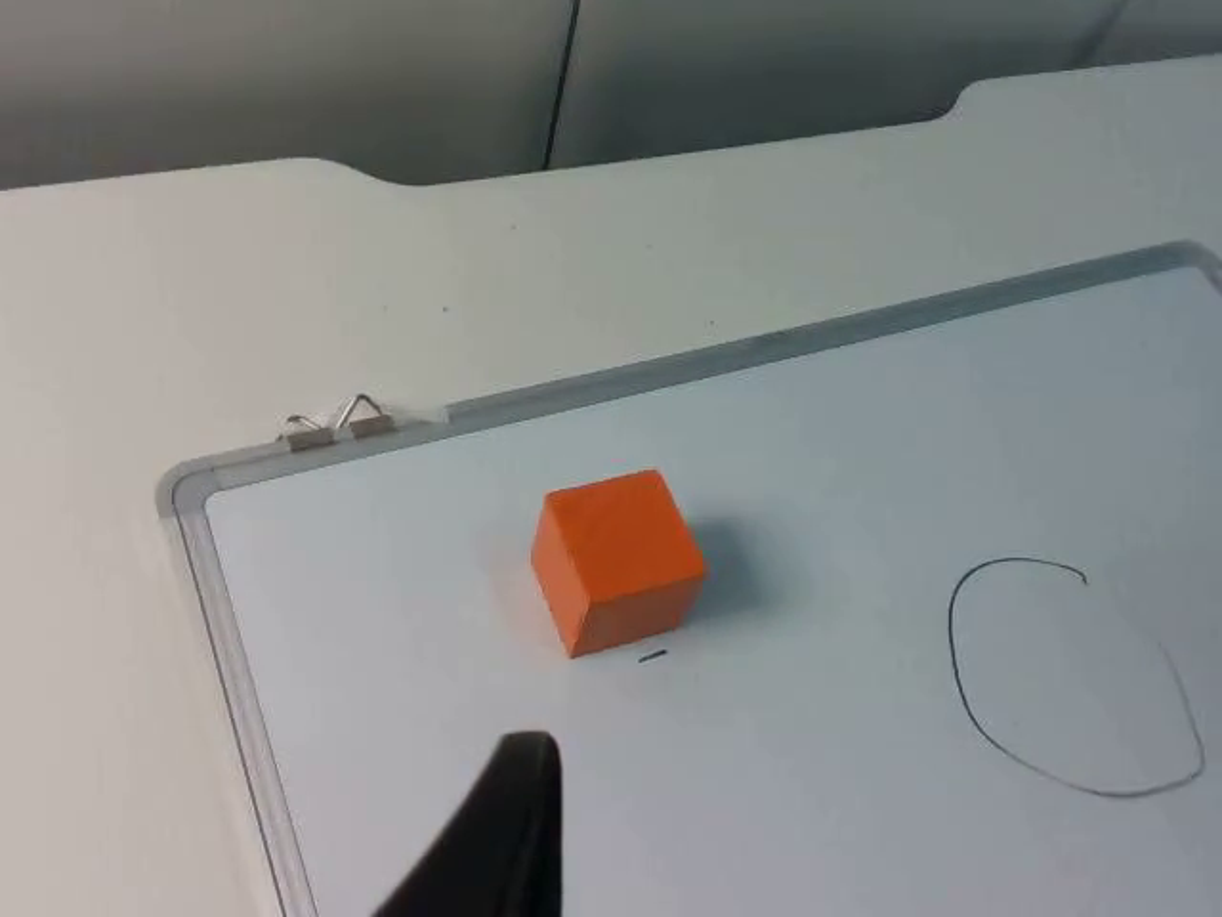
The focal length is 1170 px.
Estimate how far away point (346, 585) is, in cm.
47.6
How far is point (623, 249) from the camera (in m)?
0.63
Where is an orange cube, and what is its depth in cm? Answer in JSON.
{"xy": [617, 562], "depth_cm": 44.4}
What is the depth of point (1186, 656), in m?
0.53
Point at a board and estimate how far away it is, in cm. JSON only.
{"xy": [795, 763], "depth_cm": 46.8}
